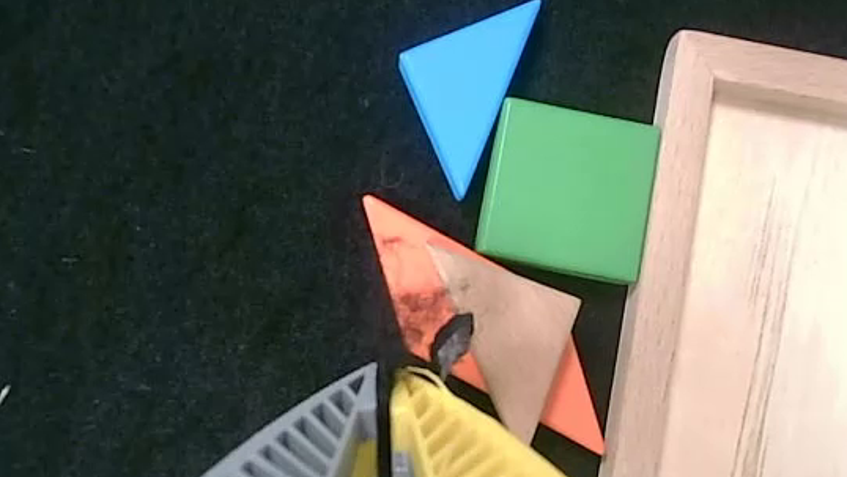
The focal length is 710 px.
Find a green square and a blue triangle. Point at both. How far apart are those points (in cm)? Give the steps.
Green square: pixel (569, 188), depth ~ 15.3 cm
Blue triangle: pixel (471, 84), depth ~ 15.7 cm
Difference in the image plane ~ 3.1 cm
Depth difference = 15.7 - 15.3 = 0.4 cm
Distance = sqrt(difference in the image plane**2 + depth difference**2) = sqrt(3.1**2 + 0.4**2) = 3.1 cm
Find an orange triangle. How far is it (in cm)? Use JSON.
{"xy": [405, 276], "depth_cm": 15.0}
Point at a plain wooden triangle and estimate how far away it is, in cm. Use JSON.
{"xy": [515, 332], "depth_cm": 14.3}
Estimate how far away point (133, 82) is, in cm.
15.7
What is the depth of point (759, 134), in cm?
16.0
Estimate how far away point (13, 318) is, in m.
0.152
